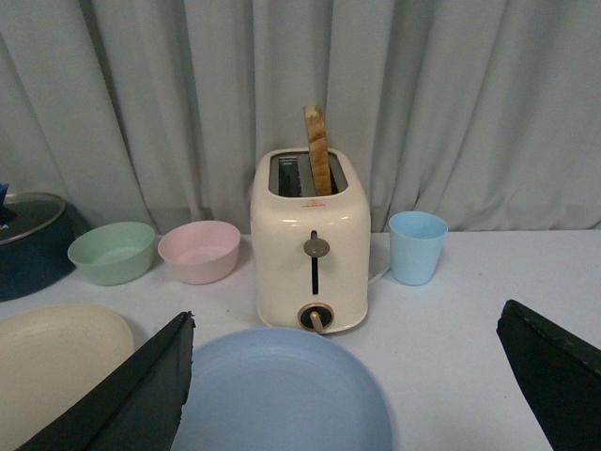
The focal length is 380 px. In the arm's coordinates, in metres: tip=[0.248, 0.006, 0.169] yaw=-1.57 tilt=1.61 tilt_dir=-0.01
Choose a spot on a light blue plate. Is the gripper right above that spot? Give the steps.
Light blue plate: at (283, 396)
Where the gripper would land: below the picture
Offset right in the picture ≈ -0.032 m
Offset up in the picture ≈ 0.169 m
Picture right, in the arm's axes = (cos(yaw), sin(yaw)) = (cos(-1.57), sin(-1.57)) = (0.001, -1.000)
Picture up, in the arm's axes = (-sin(yaw), cos(yaw)) = (1.000, 0.001)
Move = offset right × picture right + offset up × picture up = -0.032 × (0.001, -1.000) + 0.169 × (1.000, 0.001) = (0.169, 0.032) m
New position = tip + move = (0.248, 0.006) + (0.169, 0.032) = (0.417, 0.038) m
Length of the move = √(0.169² + 0.032²) = 0.172 m
Lined up (within 0.02 m)? 0.172 ≥ 0.02, so no
